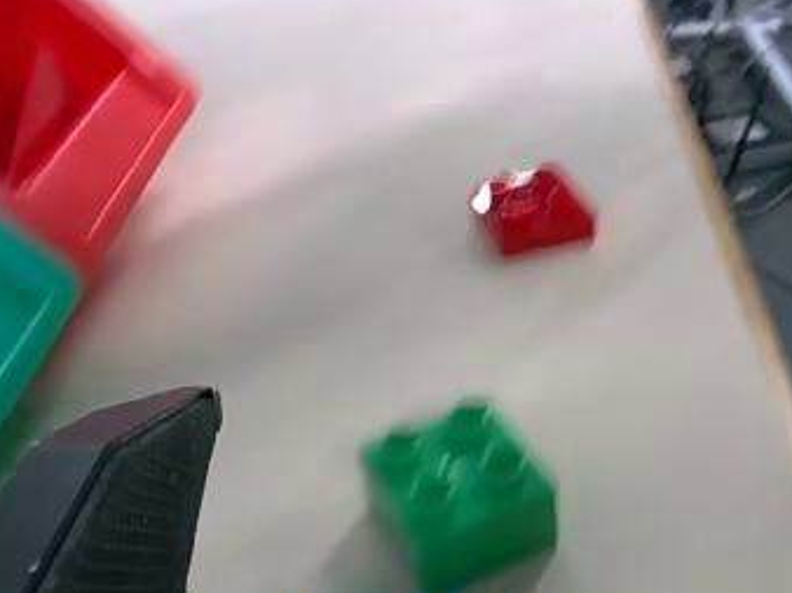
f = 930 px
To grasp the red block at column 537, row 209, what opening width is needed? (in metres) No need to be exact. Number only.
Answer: 0.03
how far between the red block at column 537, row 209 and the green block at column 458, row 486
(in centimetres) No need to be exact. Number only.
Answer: 13
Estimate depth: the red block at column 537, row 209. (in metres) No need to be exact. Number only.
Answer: 0.29
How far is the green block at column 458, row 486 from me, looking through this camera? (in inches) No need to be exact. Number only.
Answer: 8
